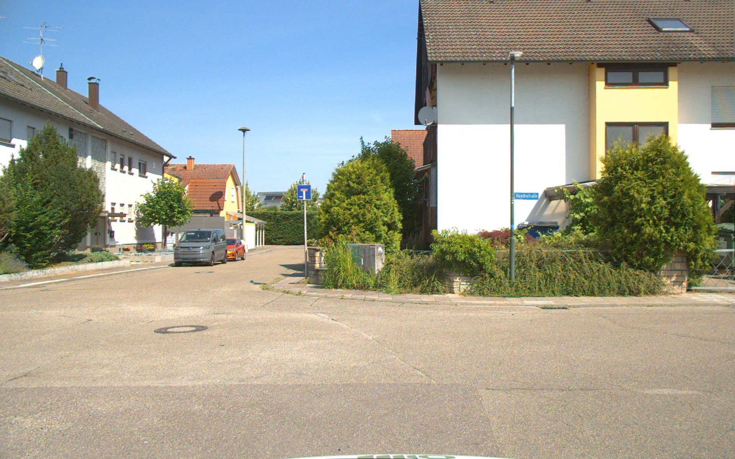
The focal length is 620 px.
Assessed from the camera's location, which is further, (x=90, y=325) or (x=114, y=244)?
(x=114, y=244)

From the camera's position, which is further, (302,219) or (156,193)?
(302,219)

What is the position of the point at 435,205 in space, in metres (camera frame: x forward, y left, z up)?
(21.52, -2.15, 0.67)

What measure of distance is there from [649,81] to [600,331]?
45.5ft

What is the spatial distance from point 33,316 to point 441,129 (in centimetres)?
1404

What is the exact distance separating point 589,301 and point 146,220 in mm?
31837

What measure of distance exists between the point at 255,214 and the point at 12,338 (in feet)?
234

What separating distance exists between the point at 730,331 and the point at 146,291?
12.8 meters

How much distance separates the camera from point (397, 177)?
89.9 ft

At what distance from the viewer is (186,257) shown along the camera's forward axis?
1242 inches

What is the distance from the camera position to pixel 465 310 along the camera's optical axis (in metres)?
11.6

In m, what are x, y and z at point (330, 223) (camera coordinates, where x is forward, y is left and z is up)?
(21.72, 1.50, 0.06)

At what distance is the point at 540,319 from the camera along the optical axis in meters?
10.4

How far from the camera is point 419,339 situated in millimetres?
8454

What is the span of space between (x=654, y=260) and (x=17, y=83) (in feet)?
90.5

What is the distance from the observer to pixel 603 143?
20274 mm

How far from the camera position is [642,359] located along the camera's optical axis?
7.08 meters

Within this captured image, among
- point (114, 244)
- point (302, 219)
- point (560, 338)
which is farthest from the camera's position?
point (302, 219)

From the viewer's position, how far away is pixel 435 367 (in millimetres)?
6614

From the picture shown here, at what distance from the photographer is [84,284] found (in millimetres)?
18893

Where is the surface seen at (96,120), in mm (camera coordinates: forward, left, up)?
(34070, 15288, 5520)

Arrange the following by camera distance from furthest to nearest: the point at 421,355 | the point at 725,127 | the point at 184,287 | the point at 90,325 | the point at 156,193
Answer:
the point at 156,193 → the point at 725,127 → the point at 184,287 → the point at 90,325 → the point at 421,355

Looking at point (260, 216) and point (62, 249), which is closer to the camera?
point (62, 249)
